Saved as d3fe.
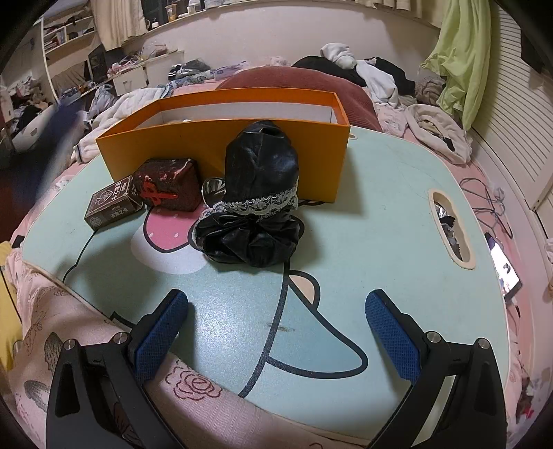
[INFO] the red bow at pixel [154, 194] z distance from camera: 15 centimeters
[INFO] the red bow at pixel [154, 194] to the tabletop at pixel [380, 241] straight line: 17 centimeters
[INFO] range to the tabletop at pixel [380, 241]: 13 centimeters
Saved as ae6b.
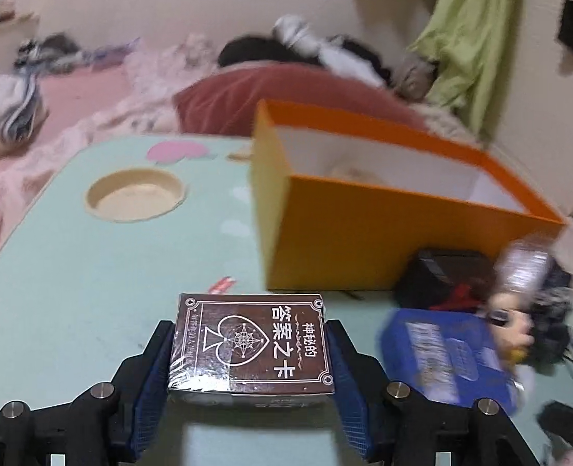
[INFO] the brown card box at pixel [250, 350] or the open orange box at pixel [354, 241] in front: the brown card box
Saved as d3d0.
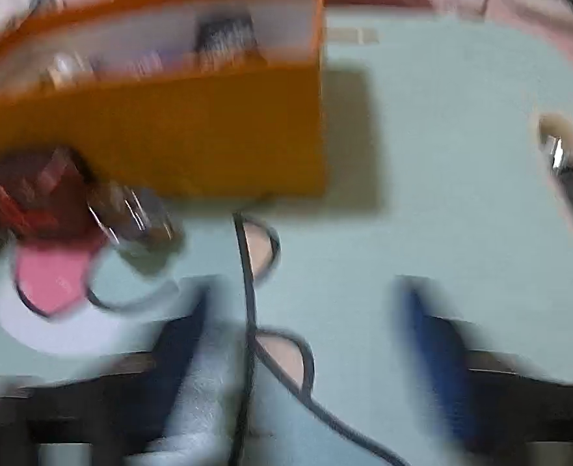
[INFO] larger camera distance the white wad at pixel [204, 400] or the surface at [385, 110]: the surface at [385, 110]
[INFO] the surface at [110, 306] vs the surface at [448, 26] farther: the surface at [448, 26]
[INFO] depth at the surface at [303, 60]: 12 centimeters
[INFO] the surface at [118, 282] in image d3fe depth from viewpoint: 11 centimeters
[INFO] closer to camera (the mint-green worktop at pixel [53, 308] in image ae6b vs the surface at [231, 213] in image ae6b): the mint-green worktop at pixel [53, 308] in image ae6b
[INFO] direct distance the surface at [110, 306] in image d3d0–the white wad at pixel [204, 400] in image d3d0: 6 centimeters
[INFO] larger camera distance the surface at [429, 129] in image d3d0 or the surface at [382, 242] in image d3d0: the surface at [429, 129] in image d3d0
